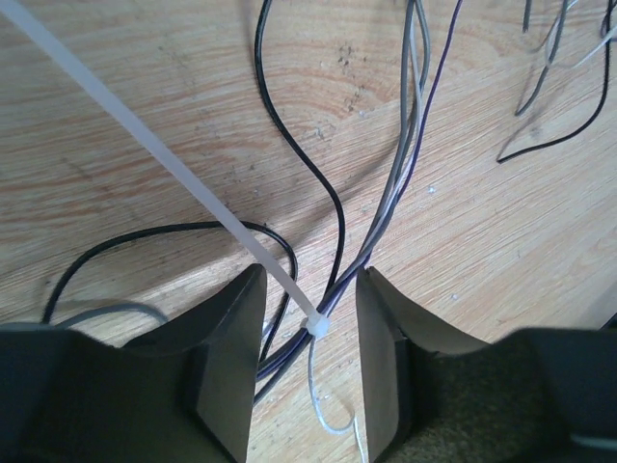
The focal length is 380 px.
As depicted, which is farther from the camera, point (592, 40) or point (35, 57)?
point (592, 40)

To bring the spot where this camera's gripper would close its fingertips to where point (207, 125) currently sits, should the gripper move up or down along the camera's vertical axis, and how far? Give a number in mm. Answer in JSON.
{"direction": "up", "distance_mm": 58}

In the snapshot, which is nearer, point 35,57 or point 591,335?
point 591,335

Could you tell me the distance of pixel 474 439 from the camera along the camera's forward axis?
48mm

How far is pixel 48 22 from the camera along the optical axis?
0.365 ft

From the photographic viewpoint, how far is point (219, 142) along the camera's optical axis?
0.482 ft

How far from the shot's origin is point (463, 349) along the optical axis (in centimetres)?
6.6

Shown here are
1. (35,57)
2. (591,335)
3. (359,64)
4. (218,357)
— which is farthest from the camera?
(359,64)

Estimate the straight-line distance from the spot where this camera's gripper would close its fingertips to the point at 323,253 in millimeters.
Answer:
41

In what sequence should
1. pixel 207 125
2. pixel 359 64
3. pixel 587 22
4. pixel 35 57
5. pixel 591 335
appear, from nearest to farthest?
pixel 591 335 < pixel 35 57 < pixel 207 125 < pixel 359 64 < pixel 587 22

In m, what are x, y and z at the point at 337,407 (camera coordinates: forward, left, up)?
(0.224, -0.017, -0.104)

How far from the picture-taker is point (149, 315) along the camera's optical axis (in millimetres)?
151

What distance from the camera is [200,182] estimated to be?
5.80 inches

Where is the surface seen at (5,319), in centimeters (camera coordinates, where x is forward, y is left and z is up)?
(12.5, 10.2, -2.9)

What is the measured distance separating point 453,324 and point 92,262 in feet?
0.750

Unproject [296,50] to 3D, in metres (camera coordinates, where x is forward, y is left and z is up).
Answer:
(0.153, 0.005, 0.074)

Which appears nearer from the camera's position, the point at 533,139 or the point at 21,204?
the point at 21,204

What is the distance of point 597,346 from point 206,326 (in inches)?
2.82

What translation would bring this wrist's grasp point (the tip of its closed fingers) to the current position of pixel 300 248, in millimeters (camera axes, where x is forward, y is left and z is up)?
(31, -2, 10)

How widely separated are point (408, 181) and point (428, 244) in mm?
46

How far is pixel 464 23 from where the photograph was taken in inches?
7.71

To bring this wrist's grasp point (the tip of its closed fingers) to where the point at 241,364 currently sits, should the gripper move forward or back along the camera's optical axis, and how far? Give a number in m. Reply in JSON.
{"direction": "back", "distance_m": 0.050}

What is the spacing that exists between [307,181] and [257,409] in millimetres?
118

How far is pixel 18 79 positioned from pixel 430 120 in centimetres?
17.7

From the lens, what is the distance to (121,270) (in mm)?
141

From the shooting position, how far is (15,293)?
0.409 feet

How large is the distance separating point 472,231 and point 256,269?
0.557 ft
